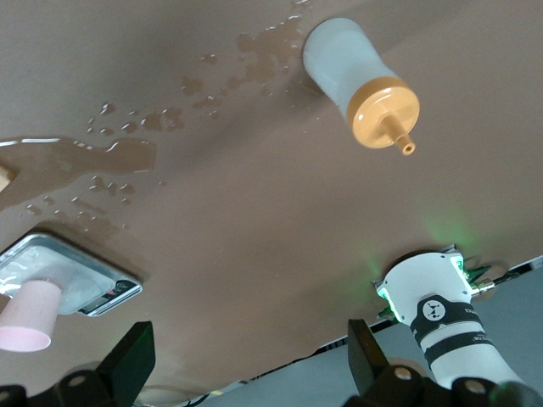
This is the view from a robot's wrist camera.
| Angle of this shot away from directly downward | 44° |
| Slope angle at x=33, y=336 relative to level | 10° |
